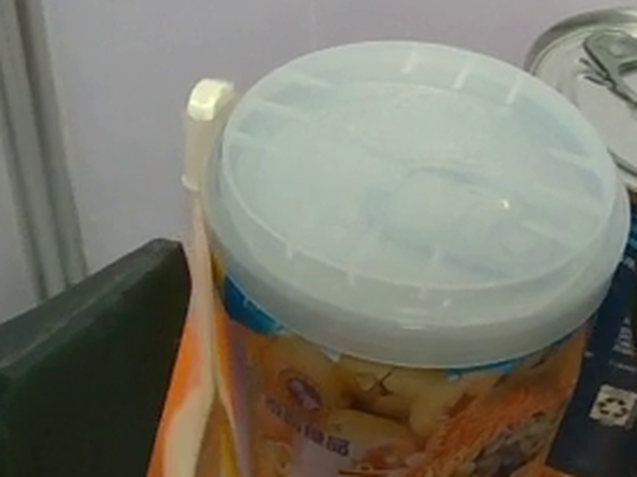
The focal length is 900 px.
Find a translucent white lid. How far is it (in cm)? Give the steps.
Position in the image: (418, 209)
Endpoints: (215, 155), (620, 256)
Size in pixels = √((620 - 215)² + (256 - 155)²) = 417 px
Physical size ≈ 6.1 cm
Depth = focal length · physical size / size in pixels = 900 · 6.1 / 417 = 13.2 cm
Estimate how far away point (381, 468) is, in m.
0.134
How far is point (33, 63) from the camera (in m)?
0.576
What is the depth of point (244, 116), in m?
0.140
